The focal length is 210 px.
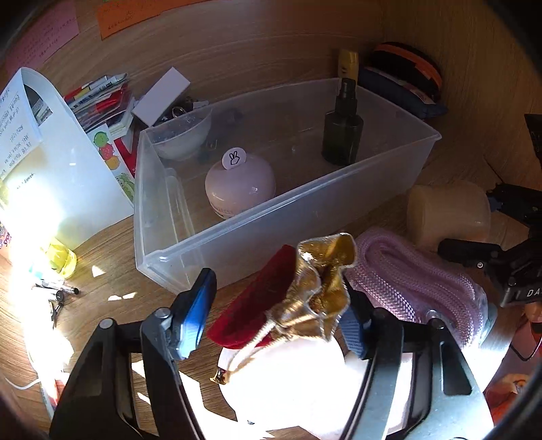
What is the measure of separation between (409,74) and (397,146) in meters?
0.21

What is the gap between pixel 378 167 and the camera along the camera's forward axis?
12.8cm

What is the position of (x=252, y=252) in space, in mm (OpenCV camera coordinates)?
(-12, 21, 134)

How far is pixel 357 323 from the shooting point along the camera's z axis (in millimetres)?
69

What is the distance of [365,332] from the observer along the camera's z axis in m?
0.07

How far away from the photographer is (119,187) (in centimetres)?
18.1

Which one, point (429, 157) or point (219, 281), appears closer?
point (219, 281)

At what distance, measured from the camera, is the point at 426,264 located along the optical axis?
121 mm

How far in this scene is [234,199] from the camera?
161 mm

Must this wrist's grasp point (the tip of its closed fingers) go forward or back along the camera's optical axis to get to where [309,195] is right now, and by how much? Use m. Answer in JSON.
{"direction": "back", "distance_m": 0.018}

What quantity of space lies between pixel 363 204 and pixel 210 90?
0.28 meters

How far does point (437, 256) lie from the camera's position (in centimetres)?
12.6

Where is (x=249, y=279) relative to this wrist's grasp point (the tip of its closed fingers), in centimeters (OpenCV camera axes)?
(-1.7, 1.2, 2.8)

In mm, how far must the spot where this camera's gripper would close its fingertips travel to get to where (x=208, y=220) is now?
91

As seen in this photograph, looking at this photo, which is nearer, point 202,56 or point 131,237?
point 131,237

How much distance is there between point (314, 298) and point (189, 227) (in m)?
0.14

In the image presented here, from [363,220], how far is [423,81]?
0.31 metres

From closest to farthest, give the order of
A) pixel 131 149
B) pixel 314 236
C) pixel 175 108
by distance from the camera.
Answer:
pixel 314 236, pixel 131 149, pixel 175 108

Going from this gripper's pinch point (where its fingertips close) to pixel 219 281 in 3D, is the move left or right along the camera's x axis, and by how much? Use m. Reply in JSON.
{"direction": "left", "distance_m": 0.038}

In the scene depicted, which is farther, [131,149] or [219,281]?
[131,149]

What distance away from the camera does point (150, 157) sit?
167 millimetres

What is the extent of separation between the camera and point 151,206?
126 millimetres

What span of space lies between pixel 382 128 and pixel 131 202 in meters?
0.30

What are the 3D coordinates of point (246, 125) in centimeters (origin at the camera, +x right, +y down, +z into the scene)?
(-3.0, -11.3, 23.0)

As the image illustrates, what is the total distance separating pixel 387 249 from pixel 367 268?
1.14 inches

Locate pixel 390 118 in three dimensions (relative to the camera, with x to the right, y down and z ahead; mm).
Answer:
(132, -112, 182)

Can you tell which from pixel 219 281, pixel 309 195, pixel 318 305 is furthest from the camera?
pixel 219 281
